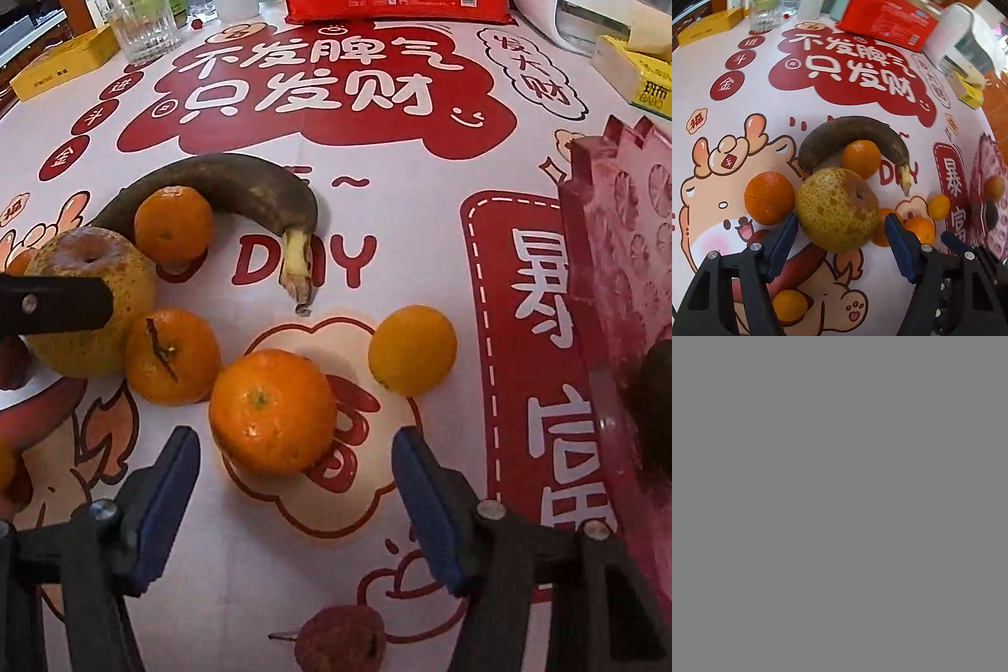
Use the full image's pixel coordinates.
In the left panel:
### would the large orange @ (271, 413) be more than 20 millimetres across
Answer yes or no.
yes

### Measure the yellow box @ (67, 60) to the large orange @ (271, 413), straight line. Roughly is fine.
601 millimetres

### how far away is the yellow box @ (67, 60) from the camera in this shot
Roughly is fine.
389 millimetres

